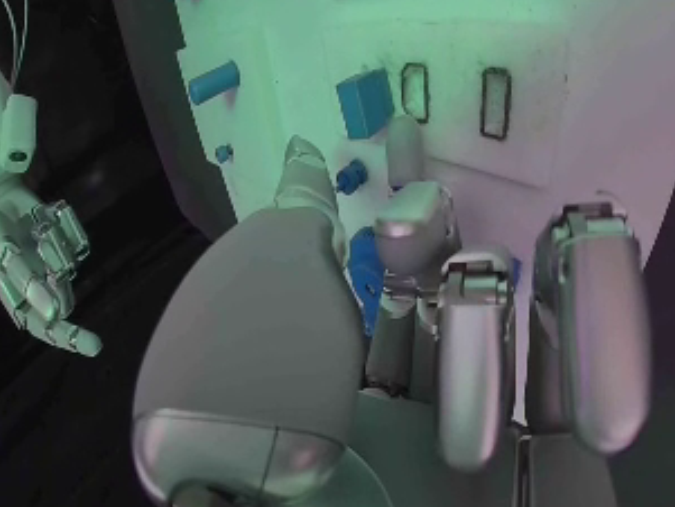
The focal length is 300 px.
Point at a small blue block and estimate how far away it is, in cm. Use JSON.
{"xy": [364, 99], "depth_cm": 13.8}
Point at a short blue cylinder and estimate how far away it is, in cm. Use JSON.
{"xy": [227, 77], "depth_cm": 20.7}
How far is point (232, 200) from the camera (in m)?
0.359
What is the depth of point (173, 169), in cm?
50.4
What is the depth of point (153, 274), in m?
0.942
